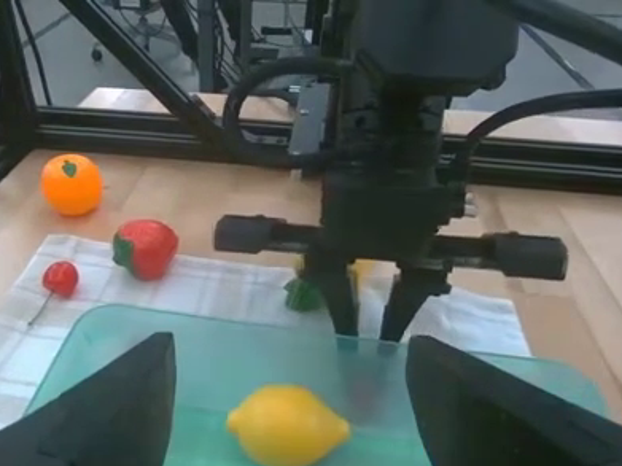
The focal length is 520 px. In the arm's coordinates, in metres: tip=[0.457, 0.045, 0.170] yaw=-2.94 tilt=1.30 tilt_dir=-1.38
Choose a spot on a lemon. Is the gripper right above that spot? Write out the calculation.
Lemon: pixel (287, 427)
Spot straight below the gripper: below the picture
Error right in the picture ≈ 0.017 m
Error up in the picture ≈ 0.088 m
Picture right, in the arm's axes = (cos(yaw), sin(yaw)) = (cos(-2.94), sin(-2.94)) = (-0.980, -0.200)
Picture up, in the arm's axes = (-sin(yaw), cos(yaw)) = (0.200, -0.980)
Move = error right × picture right + error up × picture up = 0.017 × (-0.980, -0.200) + 0.088 × (0.200, -0.980) = (0.001, -0.090) m
Target = tip + move = (0.457, 0.045) + (0.001, -0.090) = (0.458, -0.045) m
Length of the move = √(0.001² + (-0.090)²) = 0.090 m
Lined up (within 0.02 m)? 0.090 ≥ 0.02, so no
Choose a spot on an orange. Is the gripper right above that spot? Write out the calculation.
Orange: pixel (70, 175)
Spot straight below the gripper: below the picture
Error right in the picture ≈ -0.150 m
Error up in the picture ≈ 0.332 m
Picture right, in the arm's axes = (cos(yaw), sin(yaw)) = (cos(-2.94), sin(-2.94)) = (-0.980, -0.200)
Picture up, in the arm's axes = (-sin(yaw), cos(yaw)) = (0.200, -0.980)
Move = error right × picture right + error up × picture up = -0.150 × (-0.980, -0.200) + 0.332 × (0.200, -0.980) = (0.213, -0.295) m
Target = tip + move = (0.457, 0.045) + (0.213, -0.295) = (0.670, -0.250) m
Length of the move = √(0.213² + (-0.295)²) = 0.364 m
Lined up (within 0.02 m)? 0.364 ≥ 0.02, so no
